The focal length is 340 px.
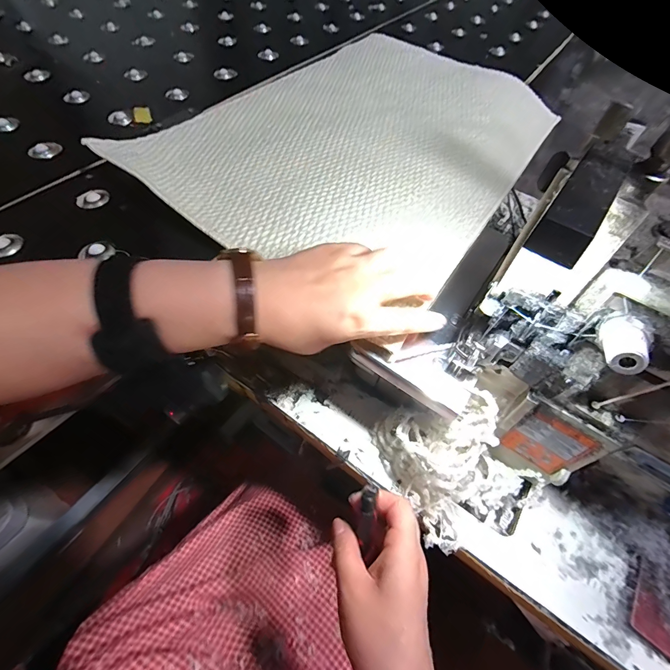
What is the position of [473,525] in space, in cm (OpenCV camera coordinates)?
(12.7, 17.5, 30.9)

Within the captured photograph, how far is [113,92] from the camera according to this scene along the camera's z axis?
50.1 cm

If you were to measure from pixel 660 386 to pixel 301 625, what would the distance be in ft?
1.49

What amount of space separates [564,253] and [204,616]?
1.618 feet

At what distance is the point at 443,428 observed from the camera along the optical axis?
30.3 centimetres

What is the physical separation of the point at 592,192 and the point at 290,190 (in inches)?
11.24

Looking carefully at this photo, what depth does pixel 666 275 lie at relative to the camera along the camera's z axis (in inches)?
7.84

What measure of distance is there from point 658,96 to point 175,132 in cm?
164.7

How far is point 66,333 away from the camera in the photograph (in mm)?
186

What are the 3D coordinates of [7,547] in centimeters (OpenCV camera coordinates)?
(-66.6, 43.3, 68.4)

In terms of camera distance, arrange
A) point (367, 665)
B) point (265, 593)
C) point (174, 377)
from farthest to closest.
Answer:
point (174, 377), point (265, 593), point (367, 665)

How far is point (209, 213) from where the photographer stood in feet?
1.11

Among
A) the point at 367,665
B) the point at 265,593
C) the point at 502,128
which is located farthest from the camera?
the point at 502,128

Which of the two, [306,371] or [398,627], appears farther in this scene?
[306,371]

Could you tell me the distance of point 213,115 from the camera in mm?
458

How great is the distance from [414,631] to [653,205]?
32.3 cm

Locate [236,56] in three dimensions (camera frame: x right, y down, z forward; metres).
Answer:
(-0.177, -0.502, 0.607)

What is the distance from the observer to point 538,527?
1.021 ft

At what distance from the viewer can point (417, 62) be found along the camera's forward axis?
1.894 ft

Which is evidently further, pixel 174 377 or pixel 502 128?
pixel 174 377

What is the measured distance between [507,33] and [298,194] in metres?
0.72

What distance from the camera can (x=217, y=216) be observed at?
33.8 centimetres

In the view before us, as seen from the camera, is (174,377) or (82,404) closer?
(82,404)
